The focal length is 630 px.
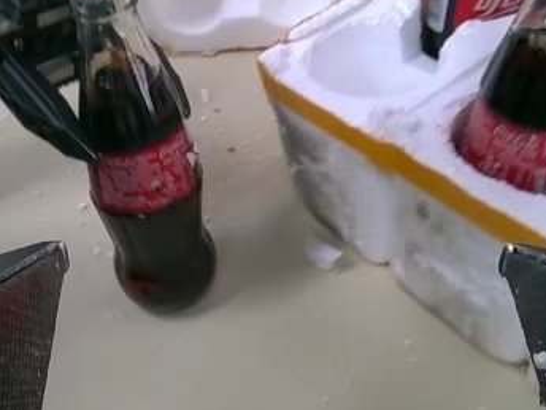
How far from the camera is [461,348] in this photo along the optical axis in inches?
12.32

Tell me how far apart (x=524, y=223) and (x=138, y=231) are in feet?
0.537

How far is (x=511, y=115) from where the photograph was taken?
0.238 metres

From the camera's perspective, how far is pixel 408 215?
11.07 inches

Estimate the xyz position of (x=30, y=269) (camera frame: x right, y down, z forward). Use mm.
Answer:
(-33, 9, 82)

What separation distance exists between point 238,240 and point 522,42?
197mm

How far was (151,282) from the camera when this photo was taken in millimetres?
318

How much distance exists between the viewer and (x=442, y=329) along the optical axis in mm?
320

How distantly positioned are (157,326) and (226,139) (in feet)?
0.541

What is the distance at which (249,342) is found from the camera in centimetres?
32.8

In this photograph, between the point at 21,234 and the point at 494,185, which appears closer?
the point at 494,185

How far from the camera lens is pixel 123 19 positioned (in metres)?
0.245

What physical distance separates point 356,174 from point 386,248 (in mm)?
46

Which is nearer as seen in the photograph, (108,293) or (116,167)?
(116,167)

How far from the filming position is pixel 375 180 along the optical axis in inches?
11.28

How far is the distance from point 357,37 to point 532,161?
0.449 feet

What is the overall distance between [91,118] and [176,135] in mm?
38

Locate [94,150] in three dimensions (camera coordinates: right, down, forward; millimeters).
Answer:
(-79, -24, 271)

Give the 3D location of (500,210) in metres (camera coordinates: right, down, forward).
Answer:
(0.080, 0.002, 0.232)

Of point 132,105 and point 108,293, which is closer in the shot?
point 132,105

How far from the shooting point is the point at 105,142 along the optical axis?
26.7 centimetres
